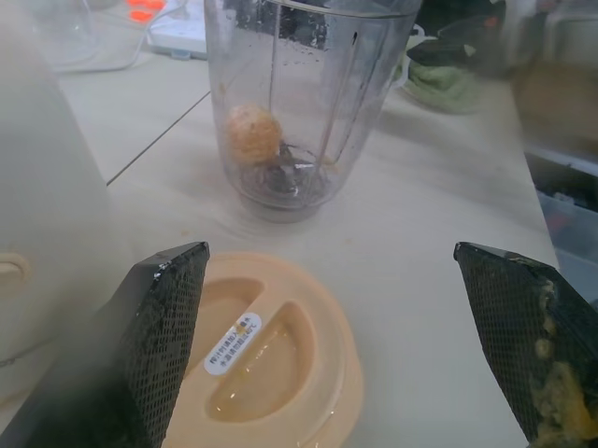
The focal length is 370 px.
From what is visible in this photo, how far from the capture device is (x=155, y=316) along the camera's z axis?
64 mm

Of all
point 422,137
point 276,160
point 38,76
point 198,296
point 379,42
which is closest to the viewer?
point 198,296

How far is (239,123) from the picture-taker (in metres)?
0.236

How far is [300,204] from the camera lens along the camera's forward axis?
0.933ft

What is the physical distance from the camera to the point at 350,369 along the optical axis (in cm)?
18.7

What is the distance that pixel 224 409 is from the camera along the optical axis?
0.545ft

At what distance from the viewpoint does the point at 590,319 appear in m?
0.060

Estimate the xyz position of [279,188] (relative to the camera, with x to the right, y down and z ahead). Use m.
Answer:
(-0.012, -0.026, 0.267)

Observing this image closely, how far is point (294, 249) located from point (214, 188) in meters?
0.091

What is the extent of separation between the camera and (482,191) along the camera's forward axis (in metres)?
0.372

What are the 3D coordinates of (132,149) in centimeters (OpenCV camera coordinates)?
(-14.6, -6.7, 33.1)

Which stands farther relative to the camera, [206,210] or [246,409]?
[206,210]

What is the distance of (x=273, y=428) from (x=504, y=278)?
121 millimetres

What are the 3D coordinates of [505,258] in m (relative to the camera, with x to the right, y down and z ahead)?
(0.045, 0.007, 0.079)

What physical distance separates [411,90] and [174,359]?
1.682 feet

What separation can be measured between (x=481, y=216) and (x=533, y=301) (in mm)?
303

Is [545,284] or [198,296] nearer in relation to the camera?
[545,284]

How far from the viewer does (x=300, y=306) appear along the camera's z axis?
20.9cm

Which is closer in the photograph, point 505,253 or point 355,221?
point 505,253

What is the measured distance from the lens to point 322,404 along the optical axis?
0.557 ft

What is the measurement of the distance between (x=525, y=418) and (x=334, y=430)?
0.110 meters

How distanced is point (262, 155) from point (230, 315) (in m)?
0.106

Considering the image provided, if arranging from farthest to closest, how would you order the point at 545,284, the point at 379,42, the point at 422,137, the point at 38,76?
1. the point at 422,137
2. the point at 379,42
3. the point at 38,76
4. the point at 545,284
